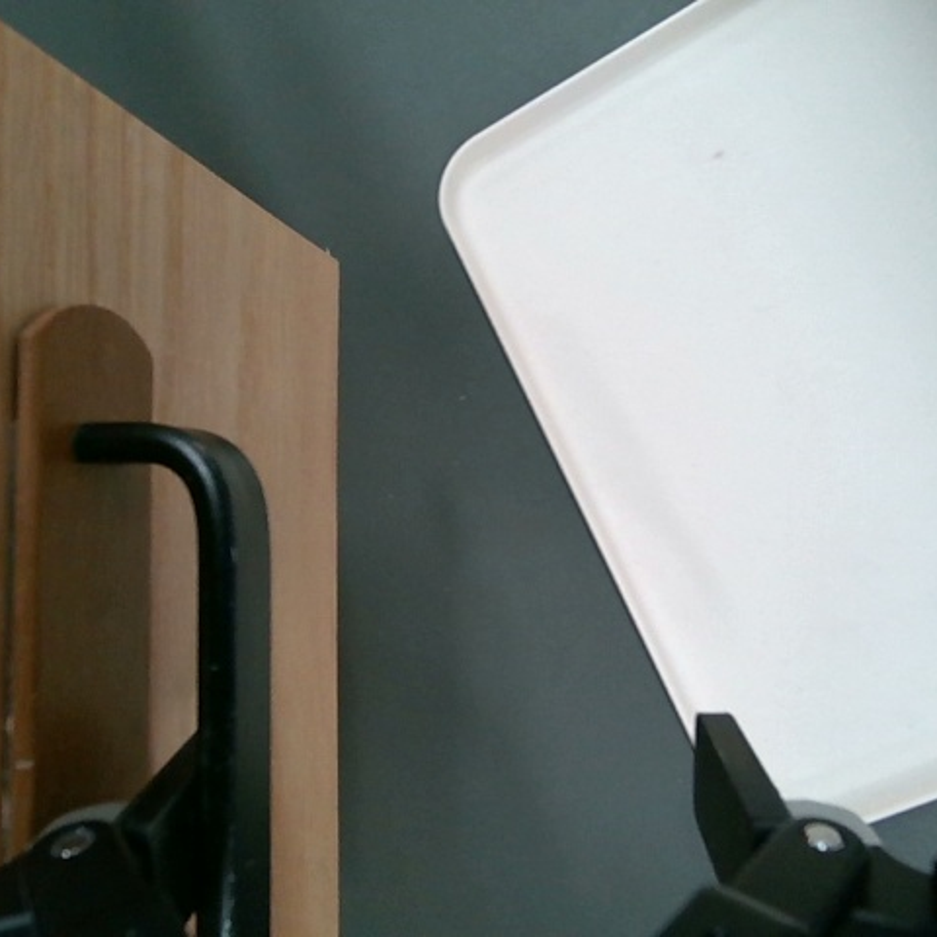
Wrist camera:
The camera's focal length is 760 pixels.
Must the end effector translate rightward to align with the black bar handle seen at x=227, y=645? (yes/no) No.
